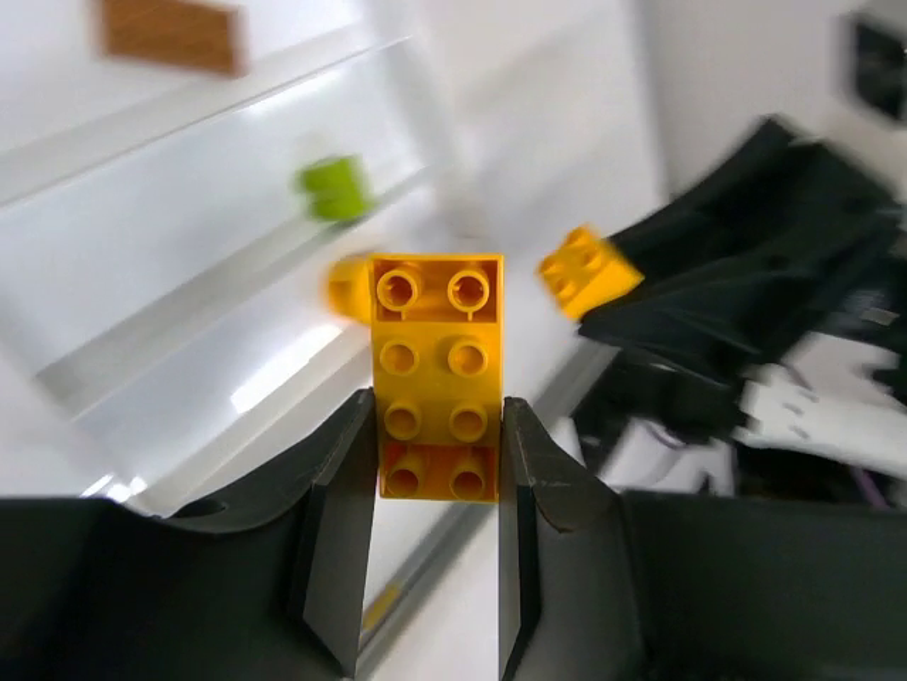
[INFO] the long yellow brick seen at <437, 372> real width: 3.1 cm
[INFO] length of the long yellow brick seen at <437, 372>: 6.0 cm
